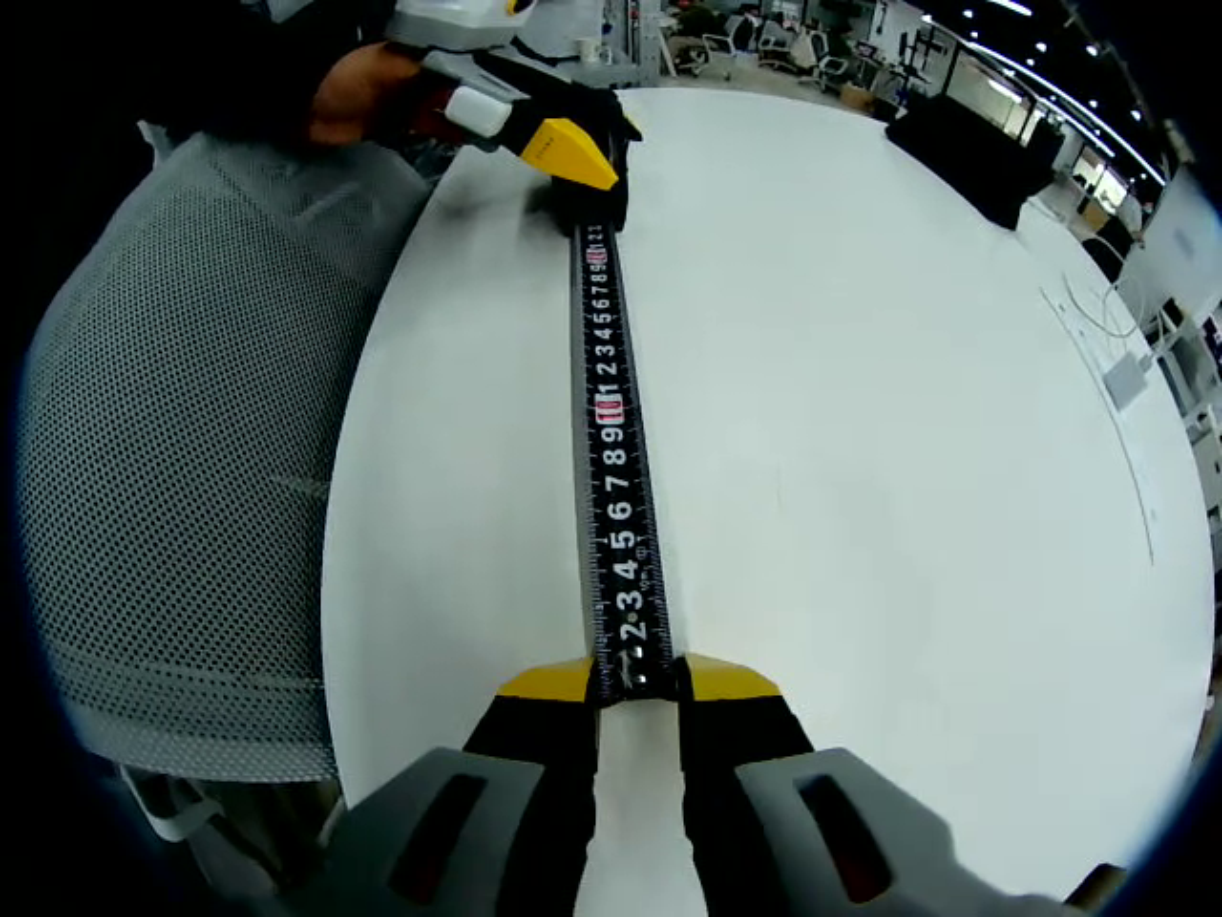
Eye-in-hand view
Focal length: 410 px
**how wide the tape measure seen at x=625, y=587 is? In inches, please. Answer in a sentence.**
The real width of the tape measure seen at x=625, y=587 is roughly 0.9 in.

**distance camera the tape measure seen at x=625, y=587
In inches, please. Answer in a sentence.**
The range from the camera to the tape measure seen at x=625, y=587 is 4.9 in.

